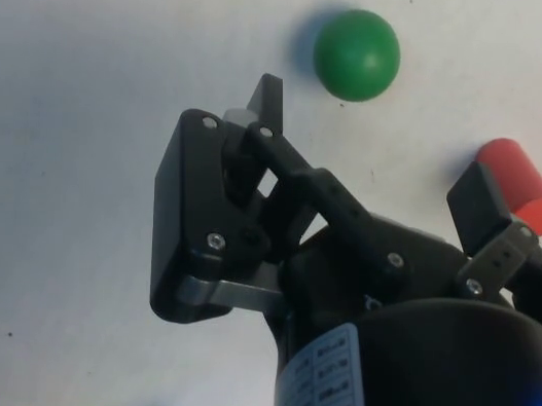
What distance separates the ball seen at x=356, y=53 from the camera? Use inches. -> approx. 11.7 in
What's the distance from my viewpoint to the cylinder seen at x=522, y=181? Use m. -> approx. 0.346 m
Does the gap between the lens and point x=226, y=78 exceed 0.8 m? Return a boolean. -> false
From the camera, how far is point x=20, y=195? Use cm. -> approx. 38.2 cm
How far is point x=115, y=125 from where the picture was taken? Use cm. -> approx. 35.8 cm
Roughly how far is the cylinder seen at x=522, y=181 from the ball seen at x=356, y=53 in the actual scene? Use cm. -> approx. 12.6 cm
